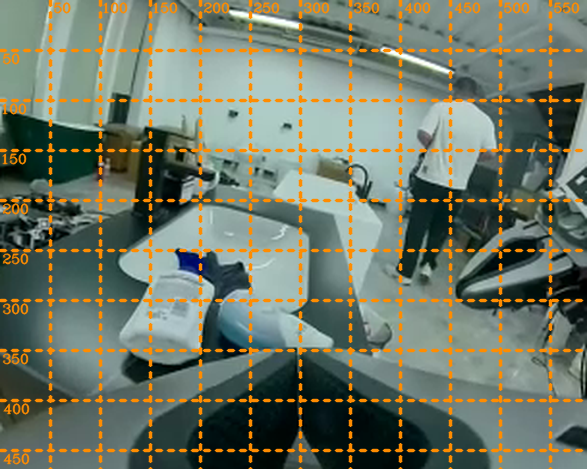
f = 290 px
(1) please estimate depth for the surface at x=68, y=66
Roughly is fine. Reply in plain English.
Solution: 2.6 m or so.
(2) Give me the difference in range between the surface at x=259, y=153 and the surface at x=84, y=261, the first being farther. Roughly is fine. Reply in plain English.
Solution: The surface at x=259, y=153 is farther by 4.5 m.
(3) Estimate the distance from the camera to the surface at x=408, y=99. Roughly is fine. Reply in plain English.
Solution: Approximately 4.4 m.
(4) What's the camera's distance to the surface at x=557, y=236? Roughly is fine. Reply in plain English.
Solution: Looks like 0.2 m.
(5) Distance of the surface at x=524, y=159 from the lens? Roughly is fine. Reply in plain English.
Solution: Estimated at 3.5 m.
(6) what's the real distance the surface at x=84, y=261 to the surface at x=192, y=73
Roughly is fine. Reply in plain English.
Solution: Estimated: 5.3 m.
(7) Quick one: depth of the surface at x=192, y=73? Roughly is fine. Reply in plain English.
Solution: 4.5 m, roughly.
